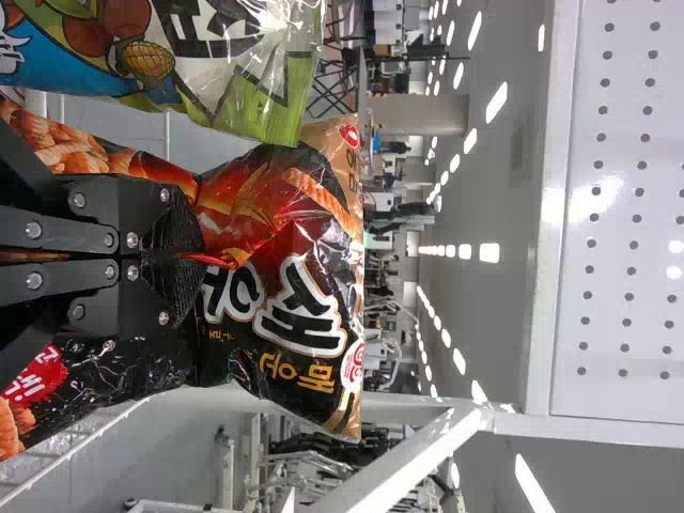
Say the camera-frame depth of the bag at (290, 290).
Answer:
18.6 centimetres.
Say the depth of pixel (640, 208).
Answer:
25.3 centimetres.
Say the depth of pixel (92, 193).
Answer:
11.4 centimetres.
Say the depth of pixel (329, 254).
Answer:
19.2 centimetres.
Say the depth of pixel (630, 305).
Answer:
25.8 centimetres.
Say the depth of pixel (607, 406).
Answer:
26.2 centimetres.
